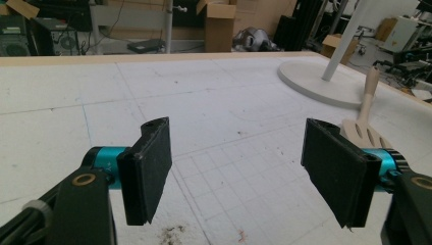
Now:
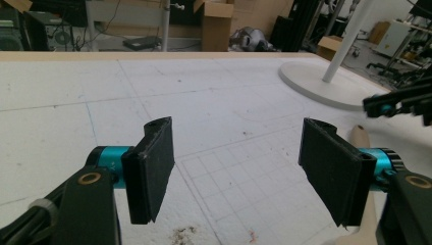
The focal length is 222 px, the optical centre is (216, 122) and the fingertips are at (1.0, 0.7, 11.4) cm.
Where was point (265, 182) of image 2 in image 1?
[257, 181]
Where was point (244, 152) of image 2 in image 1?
[237, 152]
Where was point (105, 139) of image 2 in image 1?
[100, 140]
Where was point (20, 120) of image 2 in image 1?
[18, 123]
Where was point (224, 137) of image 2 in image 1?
[218, 137]
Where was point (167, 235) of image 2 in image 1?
[156, 234]
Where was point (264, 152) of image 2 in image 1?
[258, 151]
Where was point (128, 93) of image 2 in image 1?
[125, 95]
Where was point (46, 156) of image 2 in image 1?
[41, 158]
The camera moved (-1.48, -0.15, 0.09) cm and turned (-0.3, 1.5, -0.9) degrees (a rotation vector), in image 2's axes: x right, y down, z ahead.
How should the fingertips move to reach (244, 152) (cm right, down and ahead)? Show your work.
Match in image 1: (237, 152)
Lens distortion: small
With the camera's turn undone = (237, 152) rotated by (0.3, -1.5, 0.9) degrees = (231, 151)
Disparity in x = 231 - 244 = -13 px
Pixels from centre = 231 - 216 = 15 px
Depth = (focal length * move right - pixels from centre * move ahead) / disparity = (222 * (-1.48) - 15 * 0.09) / (-13) = (-328.56 - 1.35) / (-13) = -329.91 / (-13) = 25.4 cm
Right of the camera = (x - centre x) * depth / focal length = (244 - 216) * 25.4 / 222 = 3.2 cm
Down from the camera = (y - centre y) * depth / focal length = (152 - 122) * 25.4 / 222 = 3.4 cm
From the fingertips = (right, down, depth) - fingertips = (3.2, 3.4, 25.4) - (1.0, 0.7, 11.4) = (2.2, 2.7, 14.0) cm
Would the fingertips close on that exact spot? no
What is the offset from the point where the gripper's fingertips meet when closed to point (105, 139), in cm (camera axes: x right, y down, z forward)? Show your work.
Match in image 1: (100, 140)
Lens distortion: small
With the camera's turn undone = (100, 140) rotated by (0.3, -1.5, 0.9) degrees = (92, 137)
Disparity in x = 92 - 105 = -13 px
Pixels from centre = 92 - 216 = -124 px
Depth = (focal length * move right - pixels from centre * move ahead) / disparity = (222 * (-1.48) - (-124) * 0.09) / (-13) = (-328.56 - (-11.16)) / (-13) = -317.4 / (-13) = 24.4 cm
Right of the camera = (x - centre x) * depth / focal length = (105 - 216) * 24.4 / 222 = -12.2 cm
Down from the camera = (y - centre y) * depth / focal length = (139 - 122) * 24.4 / 222 = 1.9 cm
From the fingertips = (right, down, depth) - fingertips = (-12.2, 1.9, 24.4) - (1.0, 0.7, 11.4) = (-13.2, 1.2, 13.0) cm
Would the fingertips close on that exact spot? no
